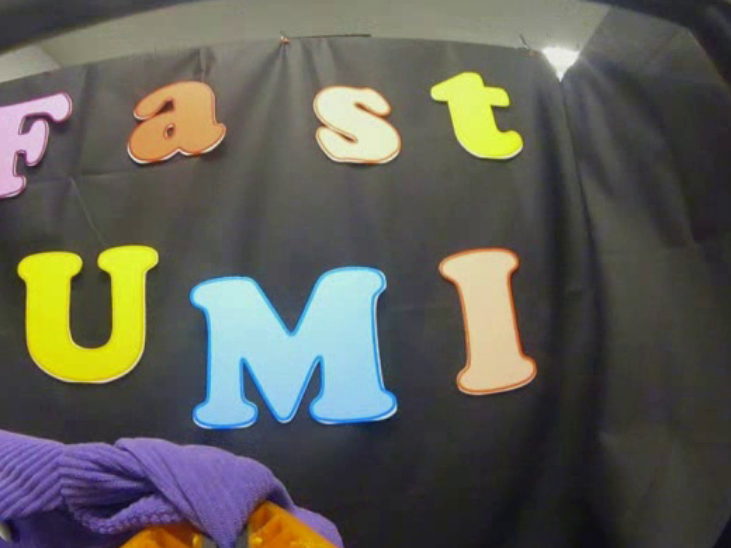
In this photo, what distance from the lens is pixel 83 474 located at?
10.2 cm

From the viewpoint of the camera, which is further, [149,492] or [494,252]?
[494,252]

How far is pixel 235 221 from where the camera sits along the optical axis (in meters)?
0.89

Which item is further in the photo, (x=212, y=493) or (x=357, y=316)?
(x=357, y=316)

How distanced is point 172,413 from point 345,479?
36.0 centimetres

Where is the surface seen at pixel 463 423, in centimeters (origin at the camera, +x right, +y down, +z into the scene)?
(20.2, 31.3, 80.9)

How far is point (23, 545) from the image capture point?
100mm

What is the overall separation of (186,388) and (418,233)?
572 mm

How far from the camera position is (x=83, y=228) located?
0.85m

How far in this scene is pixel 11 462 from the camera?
0.330 feet

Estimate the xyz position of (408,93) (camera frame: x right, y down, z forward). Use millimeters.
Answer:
(134, -498, 1042)

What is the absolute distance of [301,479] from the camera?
74.8 cm

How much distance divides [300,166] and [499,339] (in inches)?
22.59

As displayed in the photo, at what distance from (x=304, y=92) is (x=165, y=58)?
0.42 m

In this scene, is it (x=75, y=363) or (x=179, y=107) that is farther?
(x=179, y=107)

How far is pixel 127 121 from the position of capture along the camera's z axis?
95.1 centimetres

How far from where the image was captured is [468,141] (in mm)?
997

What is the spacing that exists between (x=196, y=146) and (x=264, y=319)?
1.590ft

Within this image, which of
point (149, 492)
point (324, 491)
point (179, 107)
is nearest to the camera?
point (149, 492)

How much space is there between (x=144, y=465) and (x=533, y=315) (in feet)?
2.87

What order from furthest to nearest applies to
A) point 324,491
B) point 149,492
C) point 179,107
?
point 179,107 → point 324,491 → point 149,492

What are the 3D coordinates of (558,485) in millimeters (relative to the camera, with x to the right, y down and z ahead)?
(426, 455, 758)

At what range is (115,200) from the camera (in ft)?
2.90
